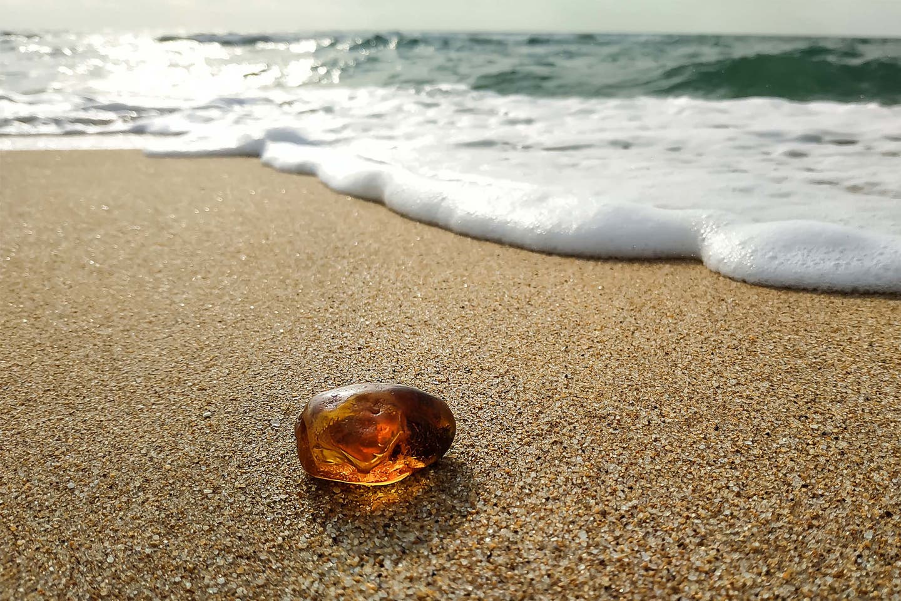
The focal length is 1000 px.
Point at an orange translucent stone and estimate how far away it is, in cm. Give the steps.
Location: (373, 432)
Edges: (297, 440), (456, 426)
Apparent span = √((456 - 297)² + (440 - 426)²) = 160 px
Real span ≈ 3.8 cm
Distance = focal length · real span / apparent span = 1000 · 3.8 / 160 = 23.8 cm
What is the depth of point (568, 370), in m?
0.301
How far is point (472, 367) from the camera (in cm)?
30.4
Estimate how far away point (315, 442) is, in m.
0.237
